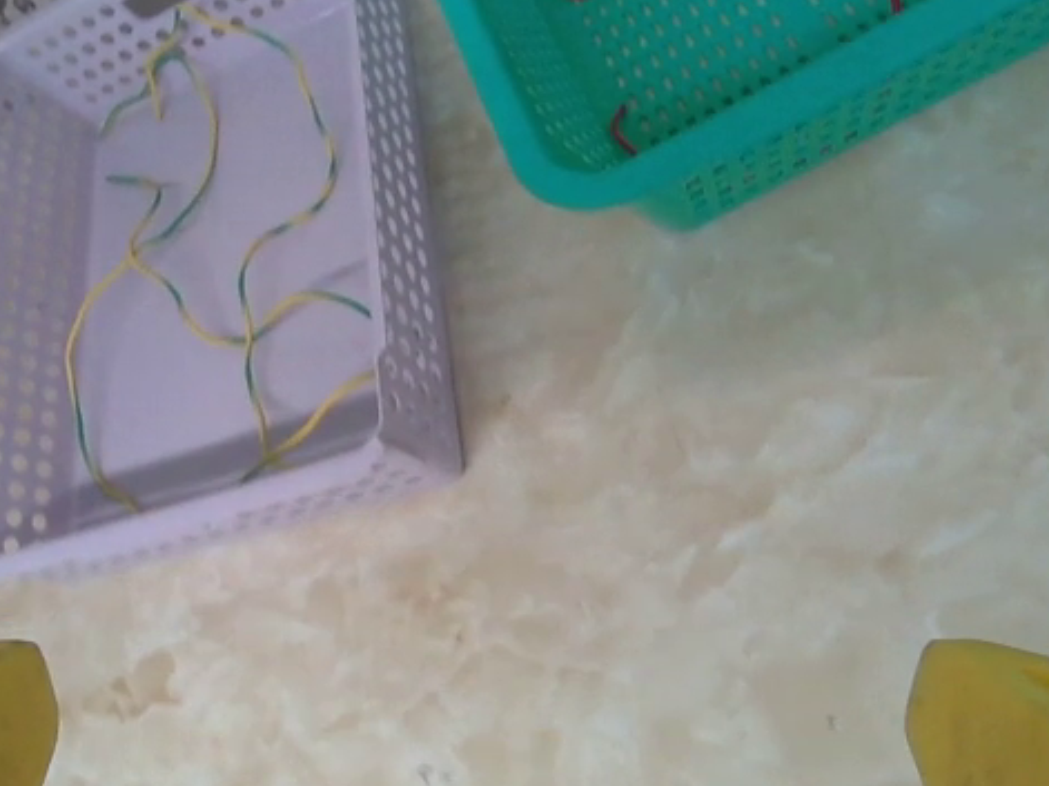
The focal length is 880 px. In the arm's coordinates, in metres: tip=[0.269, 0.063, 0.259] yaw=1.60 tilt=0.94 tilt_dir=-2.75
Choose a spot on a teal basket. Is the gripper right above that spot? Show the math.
Teal basket: at (751, 50)
Spot straight below the gripper: (791, 717)
Offset right in the image ≈ 0.023 m, after correcting for the viewing angle (in raw pixels, the point is left of the landing spot)
Offset up in the image ≈ 0.279 m
Image right, in the arm's axes = (cos(yaw), sin(yaw)) = (cos(1.60), sin(1.60)) = (-0.029, 1.000)
Image up, in the arm's axes = (-sin(yaw), cos(yaw)) = (-1.000, -0.029)
Move = offset right × image right + offset up × image up = 0.023 × (-0.029, 1.000) + 0.279 × (-1.000, -0.029) = (-0.280, 0.015) m
Target = tip + move = (0.269, 0.063) + (-0.280, 0.015) = (-0.011, 0.078) m
Distance to move = √((-0.280)² + 0.015²) = 0.280 m
Lined up (within 0.02 m)? 0.280 ≥ 0.02, so no
